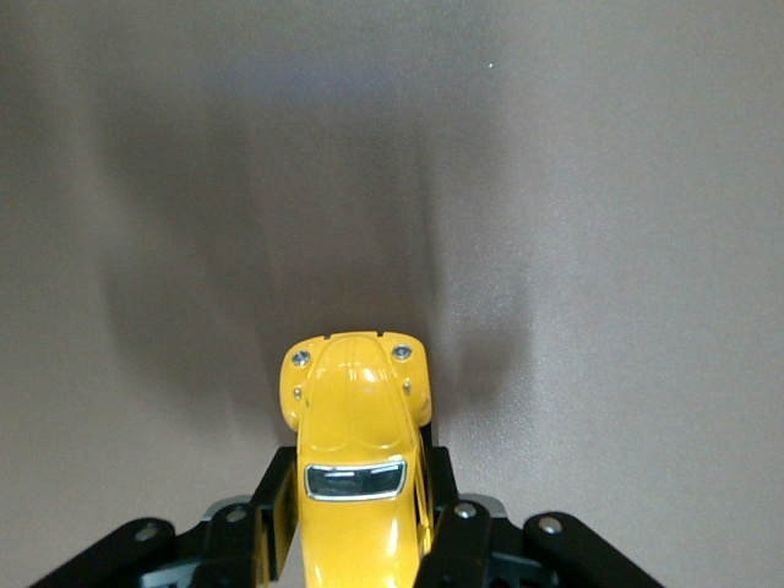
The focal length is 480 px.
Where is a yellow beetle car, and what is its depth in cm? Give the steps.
Position in the image: (355, 388)
Endpoints: (297, 460), (422, 459)
Apparent span = sqrt((422 - 297)^2 + (460 - 459)^2) = 125 px
Actual span ≈ 3.4 cm
Depth = focal length * actual span / apparent span = 480 * 3.4 / 125 = 13.1 cm
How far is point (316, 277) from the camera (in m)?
0.154
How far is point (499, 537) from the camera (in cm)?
11.1
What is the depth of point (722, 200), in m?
0.144
